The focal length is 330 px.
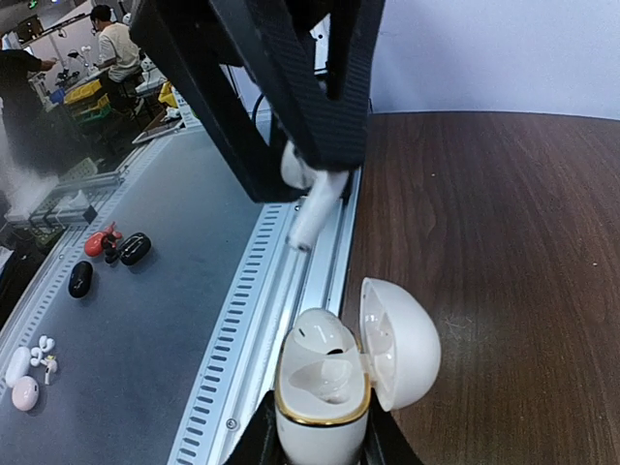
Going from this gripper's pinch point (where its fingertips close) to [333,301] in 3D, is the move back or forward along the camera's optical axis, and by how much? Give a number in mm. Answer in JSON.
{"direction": "forward", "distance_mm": 231}

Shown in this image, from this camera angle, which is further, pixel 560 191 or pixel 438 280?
pixel 560 191

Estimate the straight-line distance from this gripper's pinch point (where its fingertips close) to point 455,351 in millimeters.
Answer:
214

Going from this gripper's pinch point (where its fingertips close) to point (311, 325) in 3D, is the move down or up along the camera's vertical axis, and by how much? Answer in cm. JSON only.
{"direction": "up", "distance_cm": 2.8}

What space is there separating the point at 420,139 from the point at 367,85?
47.1cm

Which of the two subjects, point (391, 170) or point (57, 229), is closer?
point (391, 170)

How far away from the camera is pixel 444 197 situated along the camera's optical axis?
1.305 ft

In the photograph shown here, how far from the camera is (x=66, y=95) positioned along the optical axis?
2.166 m

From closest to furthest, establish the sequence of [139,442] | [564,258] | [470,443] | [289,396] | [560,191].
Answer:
1. [289,396]
2. [470,443]
3. [139,442]
4. [564,258]
5. [560,191]

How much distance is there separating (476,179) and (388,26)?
33.1 centimetres

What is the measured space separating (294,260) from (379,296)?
287mm

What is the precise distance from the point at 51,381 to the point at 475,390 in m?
0.485

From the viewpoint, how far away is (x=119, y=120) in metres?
2.802

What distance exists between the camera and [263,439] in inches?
2.60

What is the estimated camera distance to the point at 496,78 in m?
0.526

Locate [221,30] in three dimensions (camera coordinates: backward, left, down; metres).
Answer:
(-0.090, 0.030, -0.065)

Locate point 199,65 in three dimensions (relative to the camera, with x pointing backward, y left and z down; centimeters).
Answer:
(-7.3, 2.9, -4.2)

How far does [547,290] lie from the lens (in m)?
0.272

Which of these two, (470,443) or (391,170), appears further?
(391,170)

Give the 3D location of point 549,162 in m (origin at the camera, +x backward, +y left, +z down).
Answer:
(-0.403, -0.357, -0.103)

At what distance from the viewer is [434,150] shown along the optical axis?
47.1cm

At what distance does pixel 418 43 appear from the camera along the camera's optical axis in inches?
20.49

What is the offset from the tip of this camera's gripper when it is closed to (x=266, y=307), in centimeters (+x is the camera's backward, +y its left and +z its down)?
(-24.1, 5.1, 2.6)

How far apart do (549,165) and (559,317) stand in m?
0.262

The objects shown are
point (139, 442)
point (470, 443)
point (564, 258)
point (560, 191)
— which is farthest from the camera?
point (560, 191)

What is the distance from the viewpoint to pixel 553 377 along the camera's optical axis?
21.4 cm

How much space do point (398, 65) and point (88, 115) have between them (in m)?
2.889
